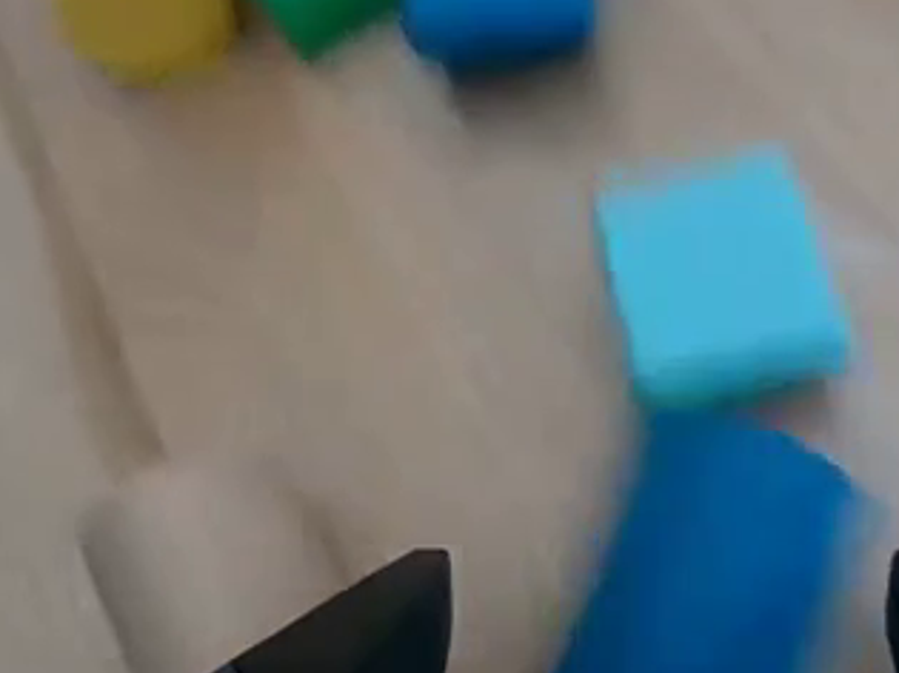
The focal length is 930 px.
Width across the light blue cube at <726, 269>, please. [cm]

3.0 cm

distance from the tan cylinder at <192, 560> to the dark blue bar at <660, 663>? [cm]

6.1 cm

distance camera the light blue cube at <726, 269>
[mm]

127 mm

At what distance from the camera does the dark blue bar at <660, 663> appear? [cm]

11.1 cm

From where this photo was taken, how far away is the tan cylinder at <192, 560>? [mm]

119 mm

